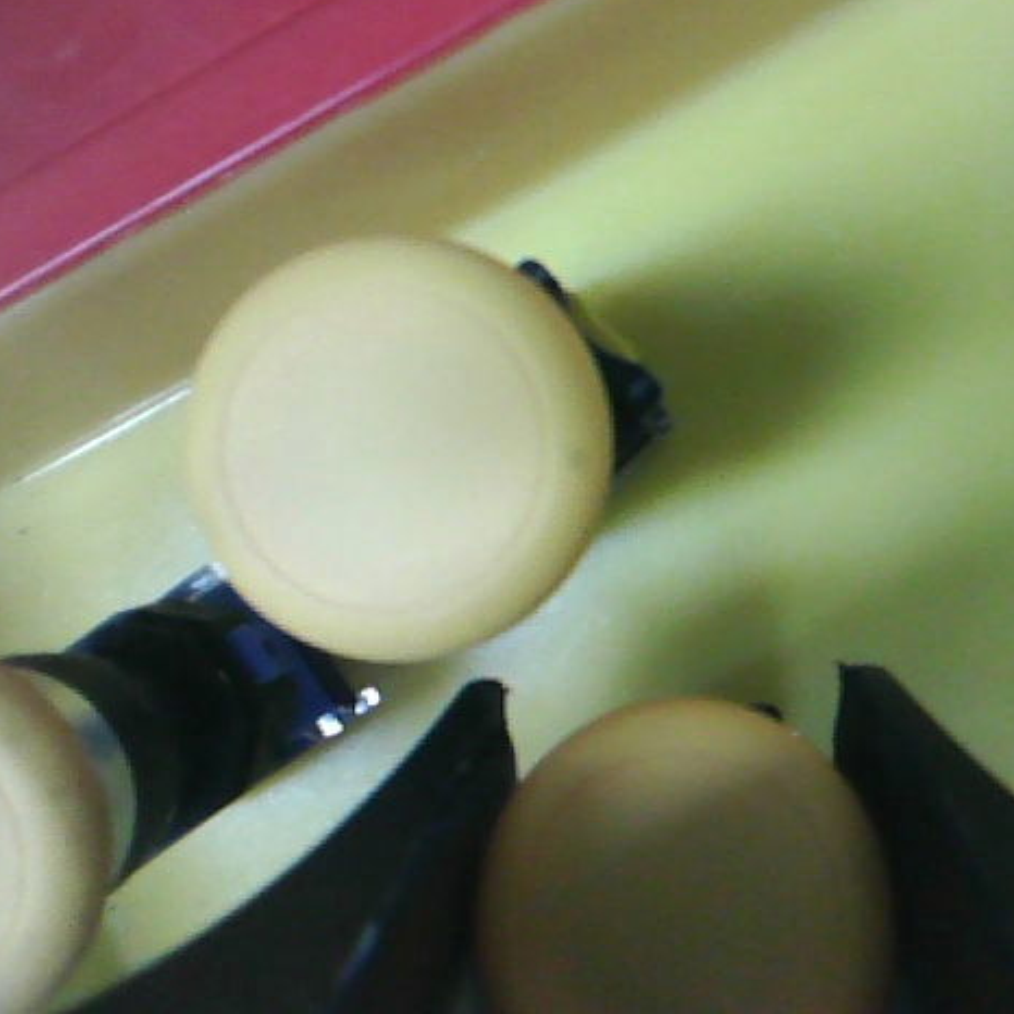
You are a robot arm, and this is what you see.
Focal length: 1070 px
1. Suppose a camera move to centre the yellow tray at [982, 257] is too large. Which side of centre will the yellow tray at [982, 257] end up on, left or right?
left
2. Would you be wrong to say the yellow tray at [982, 257] is in neither the centre nor the right of the picture?
yes
